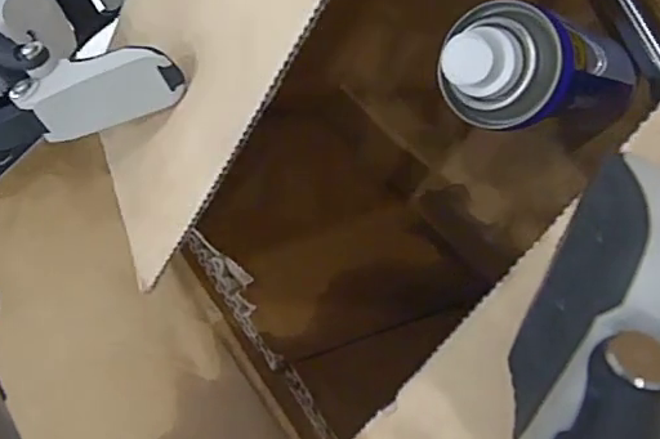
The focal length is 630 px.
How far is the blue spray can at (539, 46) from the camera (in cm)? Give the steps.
Real size ~ 3.6 cm
Opposite edges: (539, 5), (539, 122)
Size in pixels = 122 - 5 = 117 px
Distance = focal length * real size / size in pixels = 630 * 3.6 / 117 = 19.4 cm
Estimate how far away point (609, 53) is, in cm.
24.5
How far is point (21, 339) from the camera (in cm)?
23.1
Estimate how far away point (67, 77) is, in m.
0.20
